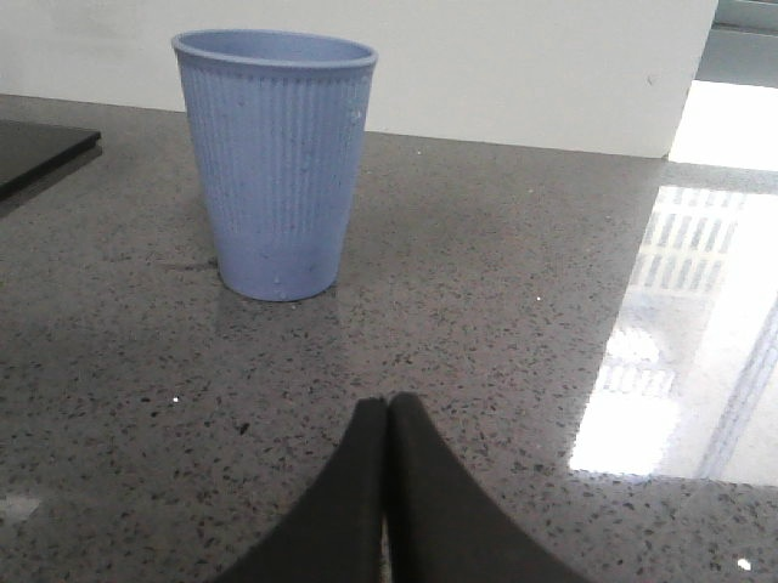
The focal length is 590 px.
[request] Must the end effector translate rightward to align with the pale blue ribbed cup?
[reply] no
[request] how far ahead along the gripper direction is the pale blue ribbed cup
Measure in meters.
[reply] Close to 0.136 meters.
